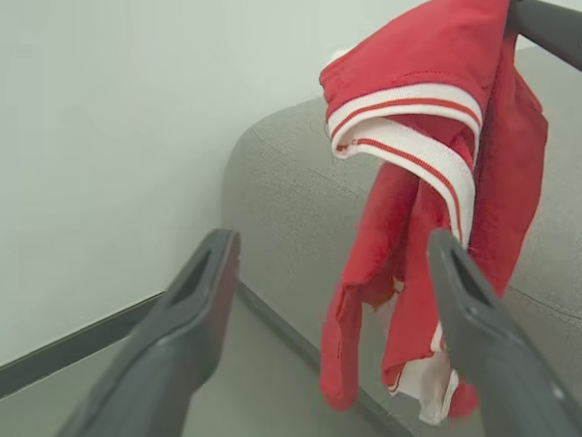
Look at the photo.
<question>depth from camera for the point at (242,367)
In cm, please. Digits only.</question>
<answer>70.5</answer>
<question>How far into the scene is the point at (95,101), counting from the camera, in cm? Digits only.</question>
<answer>56.5</answer>
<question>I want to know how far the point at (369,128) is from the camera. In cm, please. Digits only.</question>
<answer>23.9</answer>
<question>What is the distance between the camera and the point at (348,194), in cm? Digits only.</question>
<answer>50.9</answer>
